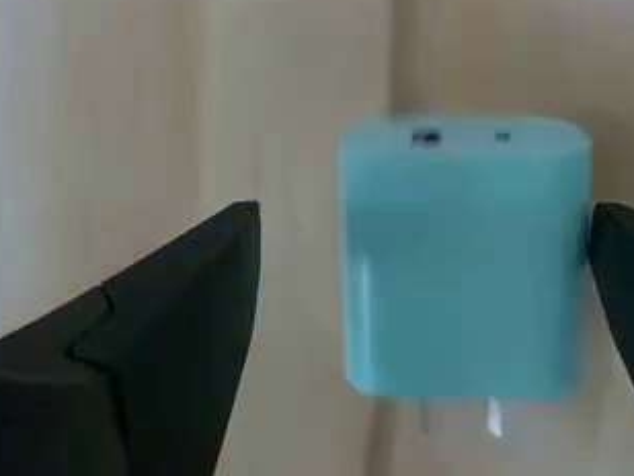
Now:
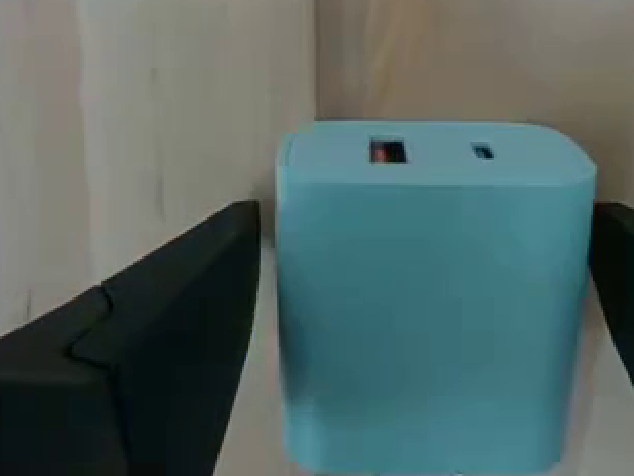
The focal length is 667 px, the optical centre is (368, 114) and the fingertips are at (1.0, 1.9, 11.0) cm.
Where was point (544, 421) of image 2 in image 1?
[553, 359]
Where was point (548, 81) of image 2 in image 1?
[581, 90]
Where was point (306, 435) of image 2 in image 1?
[365, 366]
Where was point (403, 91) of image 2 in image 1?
[461, 95]
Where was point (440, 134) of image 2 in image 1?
[476, 125]
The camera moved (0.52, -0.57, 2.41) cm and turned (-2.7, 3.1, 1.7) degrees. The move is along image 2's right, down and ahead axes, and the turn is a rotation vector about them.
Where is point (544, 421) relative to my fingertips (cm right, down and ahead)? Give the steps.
In image 1: (553, 359)
Lens distortion: small
With the camera's turn undone = (553, 359) rotated by (2.7, -3.1, -1.7) degrees = (519, 316)
Disparity in y = 316 − 421 = -105 px
Pixels from centre = 316 − 114 = 202 px
Depth = (focal length × move down − pixels from centre × move ahead) / disparity = (667 × (-0.57) − 202 × 2.41) / (-105) = (-380.19 − 486.82) / (-105) = -867.01 / (-105) = 8.3 cm
Right of the camera = (x − centre x) × depth / focal length = (544 − 368) × 8.3 / 667 = 2.2 cm
Down from the camera = (y − centre y) × depth / focal length = (421 − 114) × 8.3 / 667 = 3.8 cm
From the fingertips = (right, down, depth) − fingertips = (2.2, 3.8, 8.3) − (1.0, 1.9, 11.0) = (1.2, 1.9, -2.7) cm
If I closed now, would that point be between the fingertips? maybe
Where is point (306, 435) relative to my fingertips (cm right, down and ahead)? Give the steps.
In image 1: (365, 366)
Lens distortion: small
With the camera's turn undone = (365, 366) rotated by (2.7, -3.1, -1.7) degrees = (336, 332)
Disparity in y = 332 − 435 = -103 px
Pixels from centre = 332 − 114 = 218 px
Depth = (focal length × move down − pixels from centre × move ahead) / disparity = (667 × (-0.57) − 218 × 2.41) / (-103) = (-380.19 − 525.38) / (-103) = -905.57 / (-103) = 8.8 cm
Right of the camera = (x − centre x) × depth / focal length = (306 − 368) × 8.8 / 667 = -0.8 cm
Down from the camera = (y − centre y) × depth / focal length = (435 − 114) × 8.8 / 667 = 4.2 cm
From the fingertips = (right, down, depth) − fingertips = (-0.8, 4.2, 8.8) − (1.0, 1.9, 11.0) = (-1.8, 2.3, -2.2) cm
If I closed now, would that point be between the fingertips? maybe
